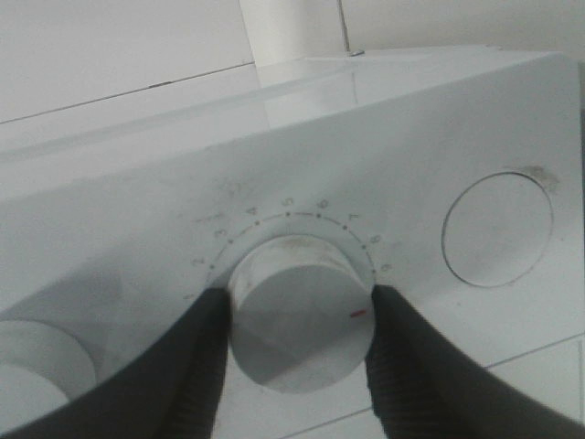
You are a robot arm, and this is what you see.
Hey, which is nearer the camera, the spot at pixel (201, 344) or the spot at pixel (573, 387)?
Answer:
spot at pixel (201, 344)
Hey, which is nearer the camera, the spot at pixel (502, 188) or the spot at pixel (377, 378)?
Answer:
spot at pixel (377, 378)
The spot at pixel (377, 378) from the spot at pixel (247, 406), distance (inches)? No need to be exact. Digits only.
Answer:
2
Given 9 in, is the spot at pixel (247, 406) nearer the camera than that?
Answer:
Yes
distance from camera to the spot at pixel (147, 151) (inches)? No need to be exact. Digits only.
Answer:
5
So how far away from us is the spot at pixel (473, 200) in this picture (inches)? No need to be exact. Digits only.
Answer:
5
